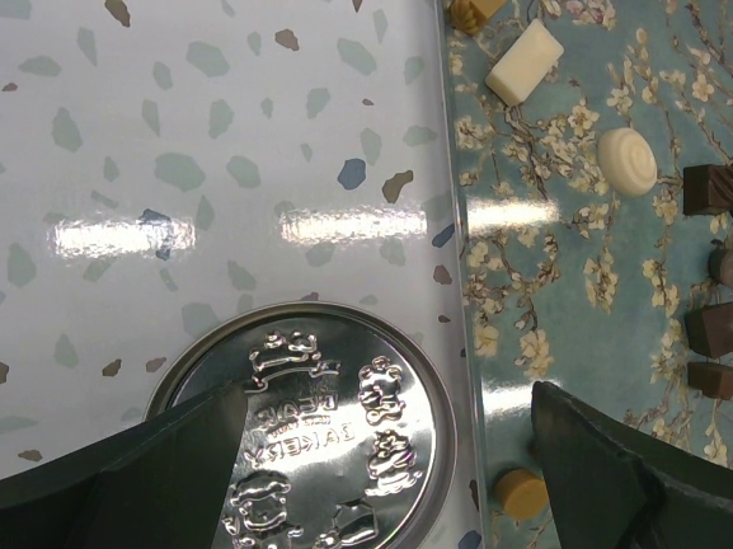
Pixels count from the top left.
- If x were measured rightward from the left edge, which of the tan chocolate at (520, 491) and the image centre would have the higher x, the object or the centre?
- The object.
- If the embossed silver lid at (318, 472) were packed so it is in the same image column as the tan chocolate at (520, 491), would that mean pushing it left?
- No.
